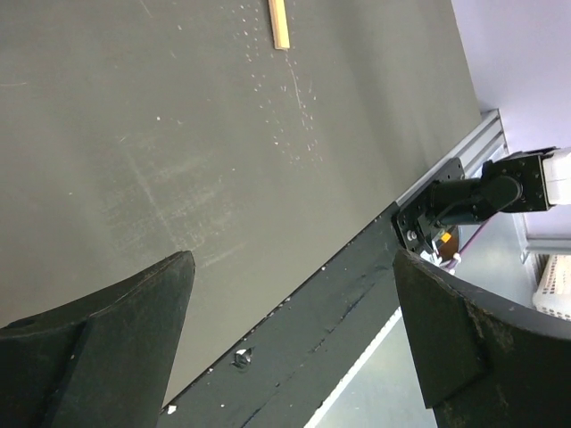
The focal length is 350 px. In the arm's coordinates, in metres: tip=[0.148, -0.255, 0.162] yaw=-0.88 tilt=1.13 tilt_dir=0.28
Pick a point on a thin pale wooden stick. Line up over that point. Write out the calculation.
Thin pale wooden stick: at (278, 39)
Going straight down, the gripper lands at: (169, 256)
Error right in the image ≈ 0.091 m
Error up in the image ≈ 0.203 m
Image right, in the arm's axes = (cos(yaw), sin(yaw)) = (cos(-0.88), sin(-0.88)) = (0.637, -0.771)
Image up, in the arm's axes = (-sin(yaw), cos(yaw)) = (0.771, 0.637)
Move = error right × image right + error up × image up = 0.091 × (0.637, -0.771) + 0.203 × (0.771, 0.637) = (0.214, 0.059) m
New position = tip + move = (0.148, -0.255) + (0.214, 0.059) = (0.362, -0.196) m
Length of the move = √(0.214² + 0.059²) = 0.222 m
Lined up before the move (within 0.02 m)? 0.222 ≥ 0.02, so no
